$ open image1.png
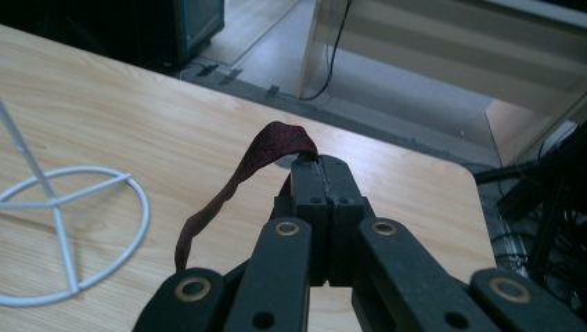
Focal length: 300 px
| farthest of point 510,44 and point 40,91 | point 510,44 |
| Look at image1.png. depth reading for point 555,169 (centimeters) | 107.3 |
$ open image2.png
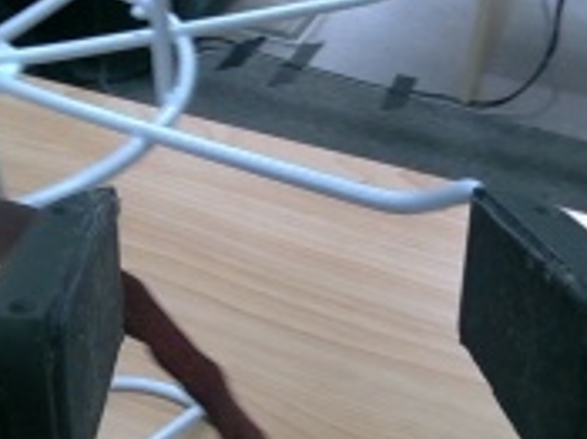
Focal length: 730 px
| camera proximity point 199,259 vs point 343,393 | point 343,393 |
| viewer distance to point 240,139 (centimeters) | 45.8 |
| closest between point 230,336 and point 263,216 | point 230,336 |
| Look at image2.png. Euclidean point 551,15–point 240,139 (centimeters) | 169.3 |
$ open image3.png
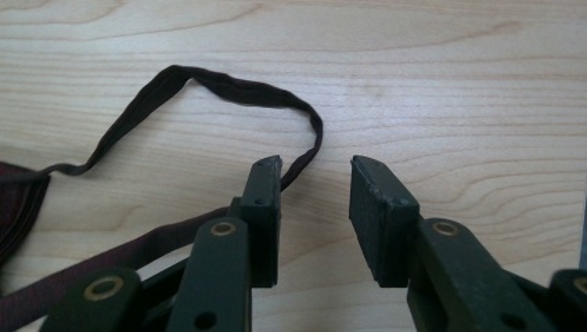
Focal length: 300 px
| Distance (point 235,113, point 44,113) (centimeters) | 9.2 |
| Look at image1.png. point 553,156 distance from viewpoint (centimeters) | 108.2 |
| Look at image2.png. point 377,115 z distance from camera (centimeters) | 162.0 |
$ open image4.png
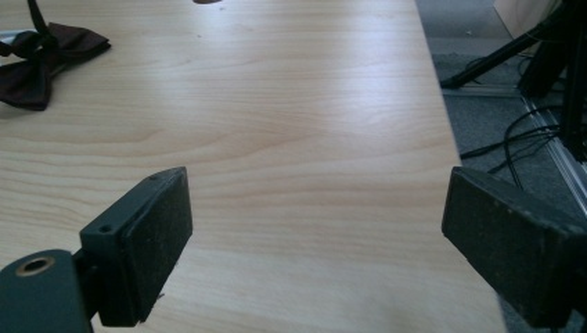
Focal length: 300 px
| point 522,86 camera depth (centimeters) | 120.6 |
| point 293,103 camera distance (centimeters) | 22.4 |
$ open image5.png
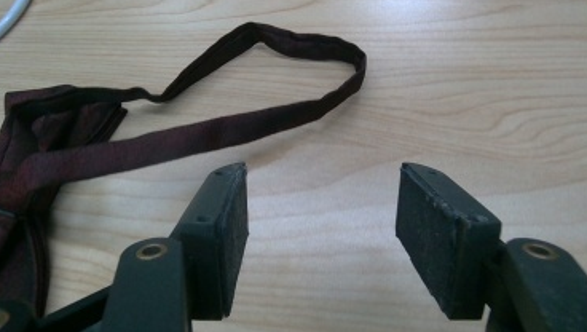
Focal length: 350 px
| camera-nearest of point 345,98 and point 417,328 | point 417,328 |
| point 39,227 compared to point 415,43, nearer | point 39,227 |
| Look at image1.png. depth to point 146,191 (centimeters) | 30.6 |
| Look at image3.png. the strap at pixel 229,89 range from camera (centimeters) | 13.1 |
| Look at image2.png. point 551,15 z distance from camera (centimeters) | 192.5 |
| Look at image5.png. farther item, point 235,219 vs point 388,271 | point 388,271 |
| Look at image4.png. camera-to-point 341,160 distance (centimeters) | 18.3 |
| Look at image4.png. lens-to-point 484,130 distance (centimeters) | 111.3 |
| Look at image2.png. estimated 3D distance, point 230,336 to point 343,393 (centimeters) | 6.0 |
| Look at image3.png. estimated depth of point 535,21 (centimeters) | 12.9 |
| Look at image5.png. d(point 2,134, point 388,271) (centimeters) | 17.3 |
